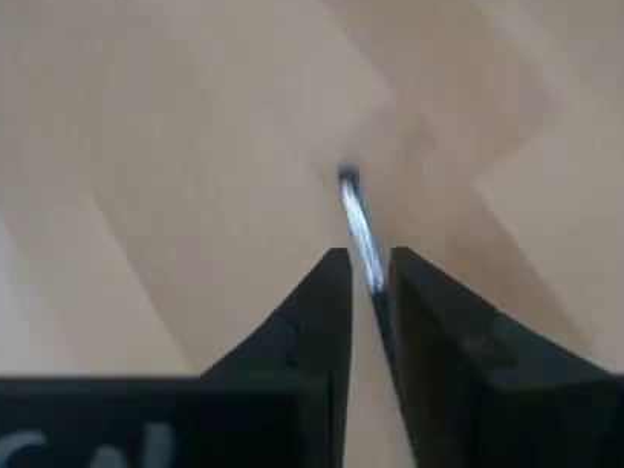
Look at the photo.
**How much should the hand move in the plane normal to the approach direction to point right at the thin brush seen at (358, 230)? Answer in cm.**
You'd move 0.5 cm to the right and 3.0 cm down.

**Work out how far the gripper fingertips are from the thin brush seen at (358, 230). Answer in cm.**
9.5 cm in a straight line.

